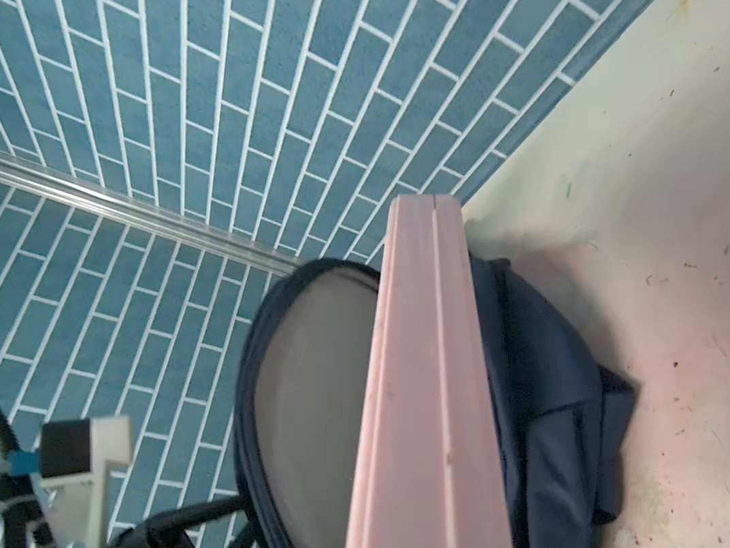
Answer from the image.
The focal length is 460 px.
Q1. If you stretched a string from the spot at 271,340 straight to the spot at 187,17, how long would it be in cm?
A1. 38.0 centimeters

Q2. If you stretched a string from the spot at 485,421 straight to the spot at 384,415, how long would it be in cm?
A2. 2.2 centimeters

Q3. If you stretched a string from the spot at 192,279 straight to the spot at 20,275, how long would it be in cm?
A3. 23.7 centimeters

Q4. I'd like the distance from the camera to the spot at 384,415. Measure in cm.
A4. 9.7 centimeters

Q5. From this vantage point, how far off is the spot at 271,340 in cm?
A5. 35.6 centimeters

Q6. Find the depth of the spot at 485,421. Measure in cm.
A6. 9.5 centimeters

